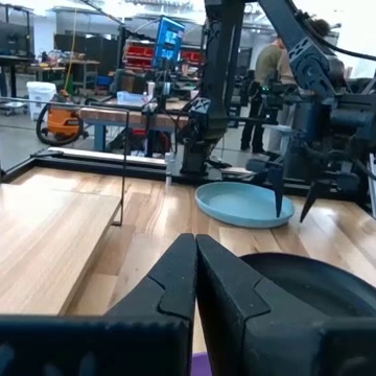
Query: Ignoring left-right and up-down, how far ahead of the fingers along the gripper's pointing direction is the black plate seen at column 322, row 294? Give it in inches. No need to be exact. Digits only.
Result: 10
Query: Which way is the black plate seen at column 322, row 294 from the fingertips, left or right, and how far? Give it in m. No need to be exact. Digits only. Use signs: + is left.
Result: -0.18
